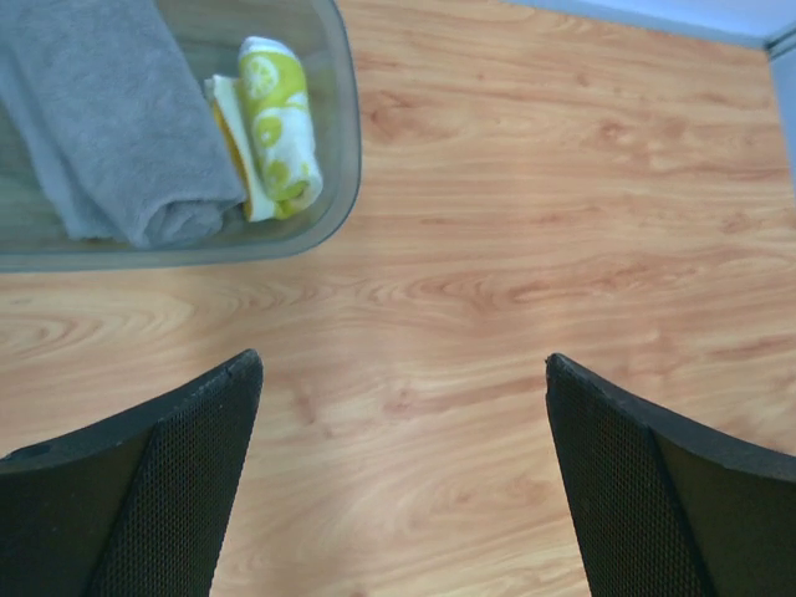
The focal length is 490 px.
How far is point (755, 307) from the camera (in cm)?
67.6
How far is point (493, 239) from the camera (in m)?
0.515
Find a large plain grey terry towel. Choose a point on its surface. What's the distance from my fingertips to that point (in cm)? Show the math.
Where the fingertips would meet: at (402, 369), depth ≈ 14.9 cm
Large plain grey terry towel: at (101, 93), depth ≈ 30.7 cm
Forward = object depth - fingertip depth = 30.7 - 14.9 = 15.8 cm
Right of the fingertips ≈ -19.4 cm
Down from the fingertips ≈ -15.4 cm
Total distance = √(forward² + right² + down²) = √(15.8² + (-19.4)² + (-15.4)²) = 29.4 cm
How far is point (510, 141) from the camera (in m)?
0.541
